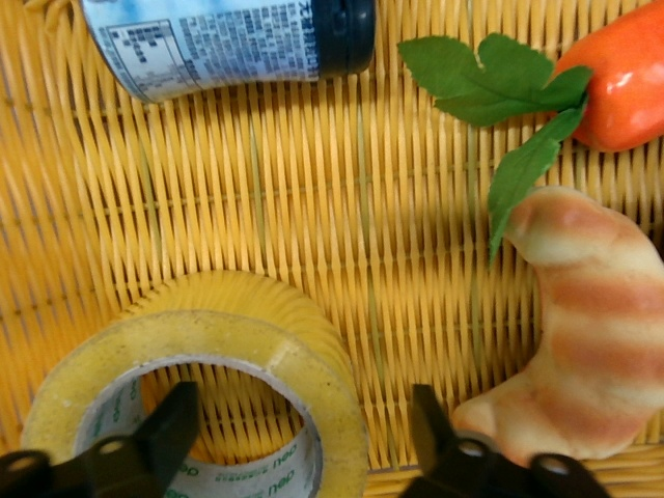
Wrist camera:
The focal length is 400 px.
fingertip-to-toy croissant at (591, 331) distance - 4in
